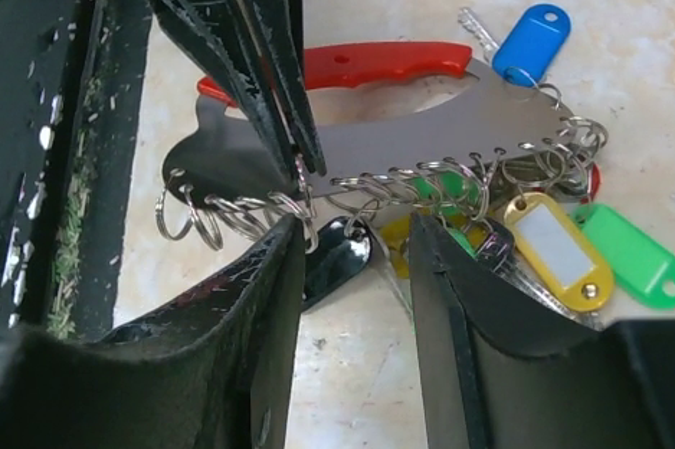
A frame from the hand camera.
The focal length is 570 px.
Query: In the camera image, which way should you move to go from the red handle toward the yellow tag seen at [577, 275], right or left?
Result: Right
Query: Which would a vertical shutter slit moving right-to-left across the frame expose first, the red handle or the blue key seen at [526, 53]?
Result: The blue key
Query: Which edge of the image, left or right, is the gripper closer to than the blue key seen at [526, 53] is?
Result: Left
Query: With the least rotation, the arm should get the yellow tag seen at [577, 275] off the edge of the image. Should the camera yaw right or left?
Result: Left
